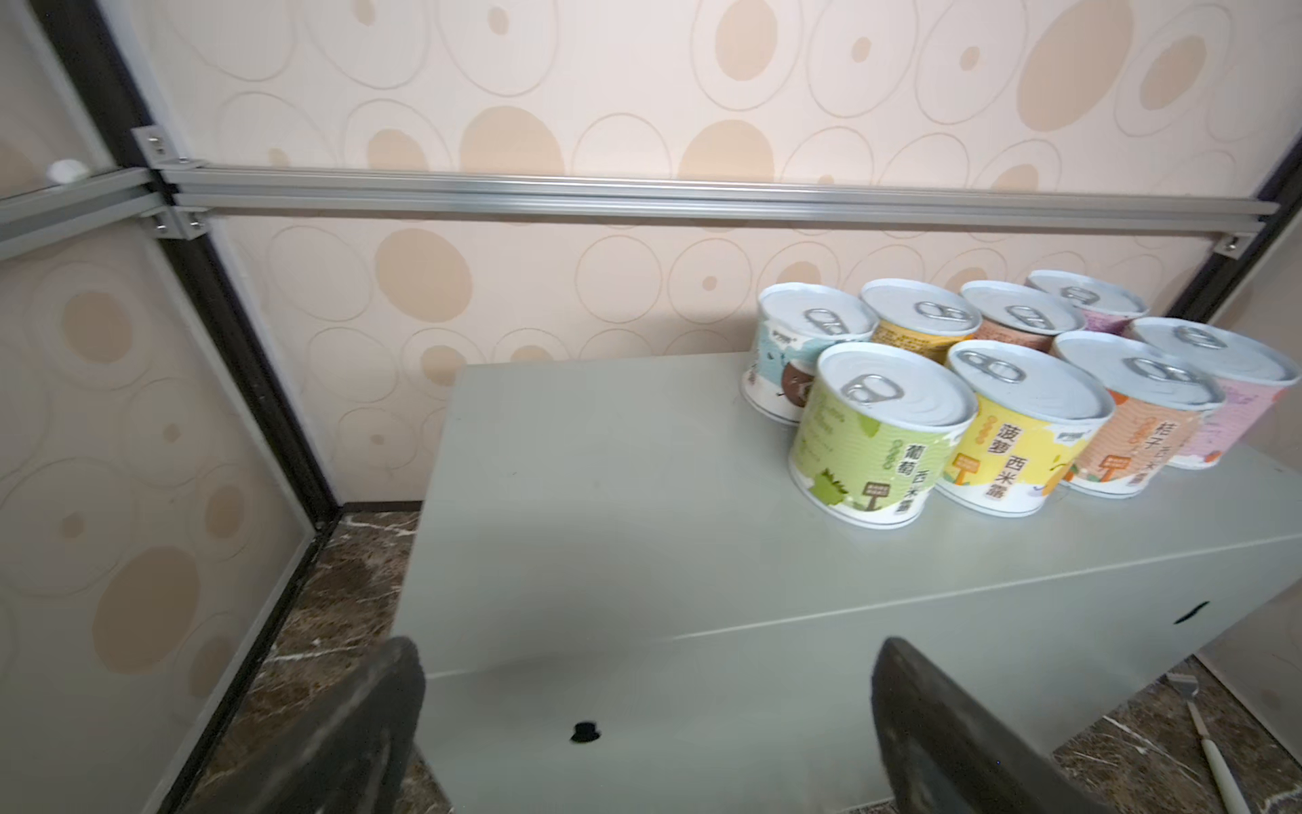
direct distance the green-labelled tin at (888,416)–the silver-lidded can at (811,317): 3.8 inches.
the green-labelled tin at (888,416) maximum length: 3.7 inches.
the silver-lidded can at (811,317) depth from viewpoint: 11.2 inches.
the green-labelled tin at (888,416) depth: 8.1 inches.
